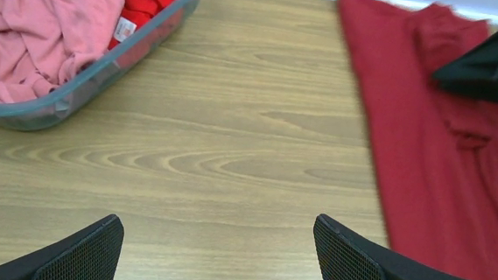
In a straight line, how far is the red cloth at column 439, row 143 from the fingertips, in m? 0.397 metres
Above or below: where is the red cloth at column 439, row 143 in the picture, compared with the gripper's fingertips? above
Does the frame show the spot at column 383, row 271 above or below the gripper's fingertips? below
